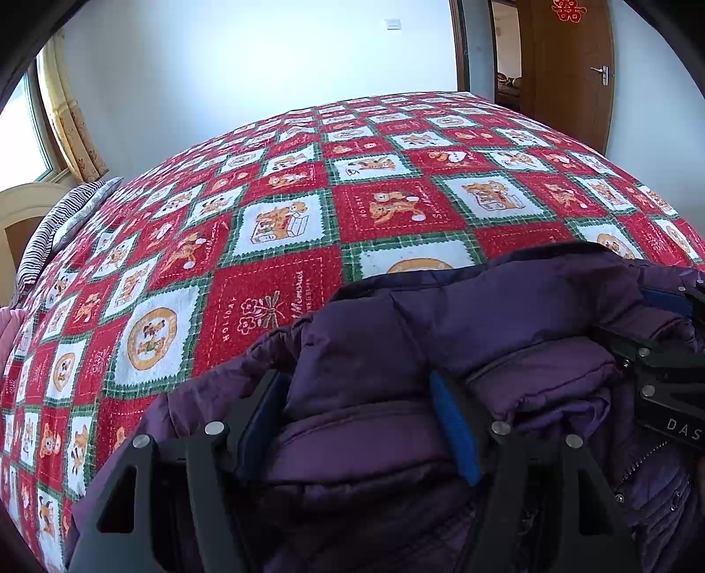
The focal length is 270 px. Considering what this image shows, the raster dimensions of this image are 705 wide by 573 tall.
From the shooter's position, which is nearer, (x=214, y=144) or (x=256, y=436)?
(x=256, y=436)

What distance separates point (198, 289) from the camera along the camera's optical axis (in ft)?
0.576

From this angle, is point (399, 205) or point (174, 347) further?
point (399, 205)

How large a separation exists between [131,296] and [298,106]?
5.750ft

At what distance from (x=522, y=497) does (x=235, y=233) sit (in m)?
0.247

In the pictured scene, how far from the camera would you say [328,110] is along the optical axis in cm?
63.9

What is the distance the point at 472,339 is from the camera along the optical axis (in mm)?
108

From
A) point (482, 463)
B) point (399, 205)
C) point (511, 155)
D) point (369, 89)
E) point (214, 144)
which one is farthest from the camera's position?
point (369, 89)

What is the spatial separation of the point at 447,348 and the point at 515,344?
0.031 metres

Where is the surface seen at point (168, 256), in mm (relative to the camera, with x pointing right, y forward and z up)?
(-187, 223, 47)

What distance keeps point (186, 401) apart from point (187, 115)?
6.543ft

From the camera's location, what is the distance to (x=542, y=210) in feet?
0.621

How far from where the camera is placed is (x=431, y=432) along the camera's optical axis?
0.083 metres

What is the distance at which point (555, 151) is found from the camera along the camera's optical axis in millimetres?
289

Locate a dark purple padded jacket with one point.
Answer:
[485,318]

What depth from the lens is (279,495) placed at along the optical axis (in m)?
0.068

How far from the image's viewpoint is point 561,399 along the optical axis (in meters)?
0.079

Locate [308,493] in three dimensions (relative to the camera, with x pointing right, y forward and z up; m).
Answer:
(-0.015, 0.069, -0.059)
